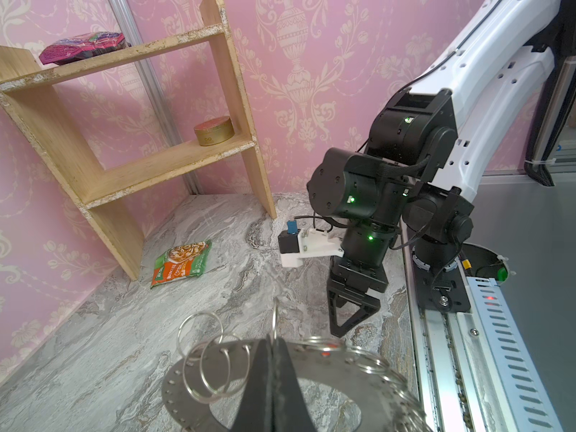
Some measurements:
Find how much deeper the surface at (165,205) is than the surface at (239,98) in this image. [cm] Answer: 31.1 centimetres
From this vantage point, how far off is the surface at (43,17), in cm? Answer: 49.4 centimetres
Guess how far the surface at (498,68) is from the lens. [cm] Answer: 28.9 centimetres
Does the surface at (200,154) lie beyond 20 centimetres of the camera? Answer: yes
Looking at this photo, what's the depth of the surface at (547,217), in cm? Answer: 50.5 centimetres
How far does the camera sit from the surface at (104,305), in cm? Answer: 53.8 centimetres
